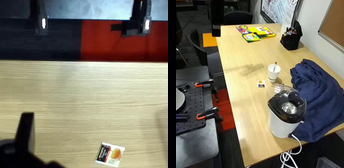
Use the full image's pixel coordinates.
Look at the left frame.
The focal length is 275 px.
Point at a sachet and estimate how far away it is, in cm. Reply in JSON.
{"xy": [110, 154], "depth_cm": 71.5}
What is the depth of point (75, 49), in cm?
146.4
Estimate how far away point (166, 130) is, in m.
0.722
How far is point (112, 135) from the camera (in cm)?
70.4
